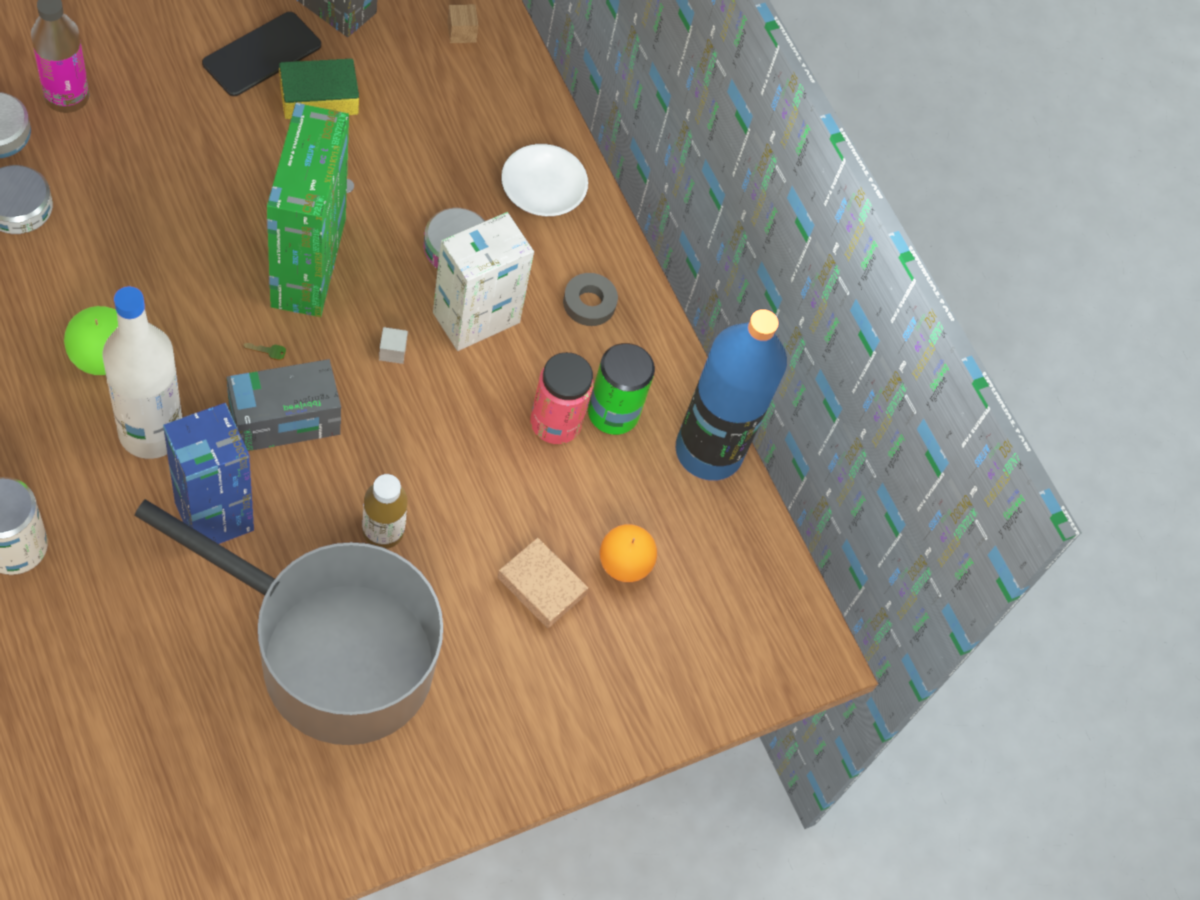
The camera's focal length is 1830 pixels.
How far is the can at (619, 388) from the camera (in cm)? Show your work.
Actual span: about 6.5 cm
Edge pixels: (595, 380), (646, 397)
Span in pixels = sqrt((646 - 595)^2 + (397 - 380)^2) = 54 px
Depth = focal length * actual span / span in pixels = 1830 * 6.5 / 54 = 220.3 cm
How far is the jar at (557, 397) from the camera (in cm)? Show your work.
Actual span: about 6.3 cm
Edge pixels: (536, 392), (587, 404)
Span in pixels = sqrt((587 - 536)^2 + (404 - 392)^2) = 52 px
Depth = focal length * actual span / span in pixels = 1830 * 6.3 / 52 = 221.7 cm
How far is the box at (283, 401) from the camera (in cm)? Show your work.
Actual span: about 9.3 cm
Edge pixels: (278, 368), (291, 443)
Span in pixels = sqrt((291 - 278)^2 + (443 - 368)^2) = 76 px
Depth = focal length * actual span / span in pixels = 1830 * 9.3 / 76 = 223.9 cm
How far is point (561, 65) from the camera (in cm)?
280.0
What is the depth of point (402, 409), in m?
2.246
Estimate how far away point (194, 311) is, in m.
2.267
